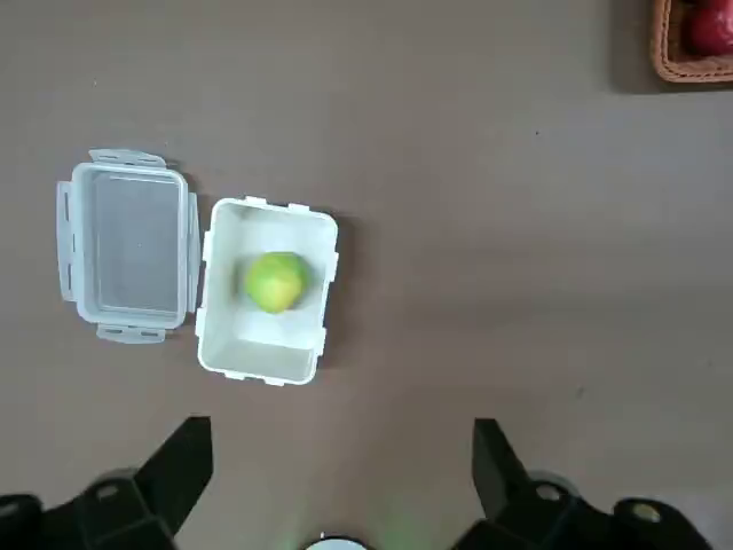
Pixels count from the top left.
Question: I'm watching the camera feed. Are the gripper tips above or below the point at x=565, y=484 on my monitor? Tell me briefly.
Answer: In the photo, the gripper tips are above the point at x=565, y=484.

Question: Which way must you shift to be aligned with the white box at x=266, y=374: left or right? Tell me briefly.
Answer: Hmm, left.

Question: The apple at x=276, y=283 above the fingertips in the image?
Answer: Yes.

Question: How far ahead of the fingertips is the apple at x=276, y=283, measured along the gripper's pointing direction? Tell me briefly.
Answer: 421 mm along the approach axis.

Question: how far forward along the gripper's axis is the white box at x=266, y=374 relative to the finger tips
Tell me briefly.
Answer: Something like 399 mm.

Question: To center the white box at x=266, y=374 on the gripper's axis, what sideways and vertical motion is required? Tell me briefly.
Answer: You'd move 130 mm left and 120 mm down.

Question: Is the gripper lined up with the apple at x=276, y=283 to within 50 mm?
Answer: no

